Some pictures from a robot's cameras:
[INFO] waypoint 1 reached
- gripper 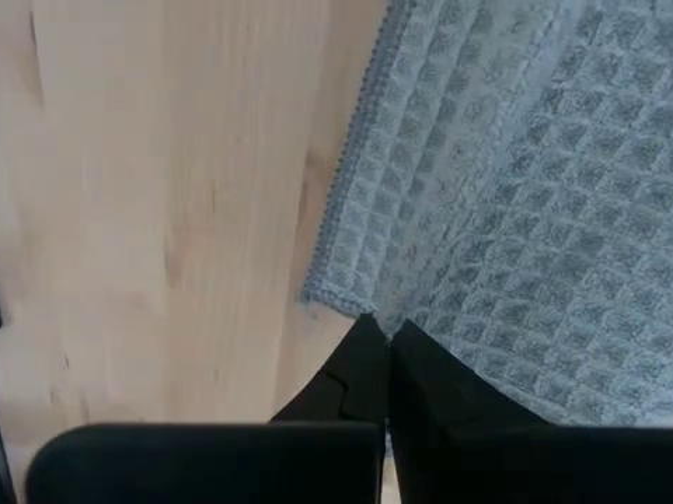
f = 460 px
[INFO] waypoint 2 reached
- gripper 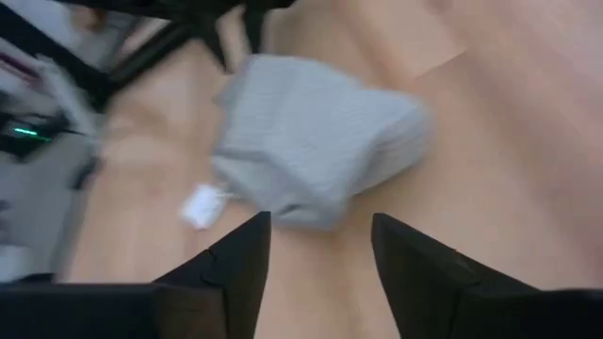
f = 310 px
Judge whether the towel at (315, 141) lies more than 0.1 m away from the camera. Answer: Yes.
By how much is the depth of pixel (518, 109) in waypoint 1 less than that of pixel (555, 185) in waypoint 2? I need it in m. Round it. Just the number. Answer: 0.06
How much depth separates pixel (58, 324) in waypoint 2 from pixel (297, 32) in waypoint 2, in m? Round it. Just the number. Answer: 0.32
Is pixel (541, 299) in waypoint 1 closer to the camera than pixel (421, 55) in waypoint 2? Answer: Yes.
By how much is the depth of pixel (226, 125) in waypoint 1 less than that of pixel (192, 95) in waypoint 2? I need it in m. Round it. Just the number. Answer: 0.27
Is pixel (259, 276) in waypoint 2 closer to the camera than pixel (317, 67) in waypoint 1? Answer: Yes.
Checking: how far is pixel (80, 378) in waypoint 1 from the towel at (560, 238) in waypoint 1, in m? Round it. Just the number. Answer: 0.19
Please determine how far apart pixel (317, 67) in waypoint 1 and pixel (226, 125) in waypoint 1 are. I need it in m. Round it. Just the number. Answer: 0.03
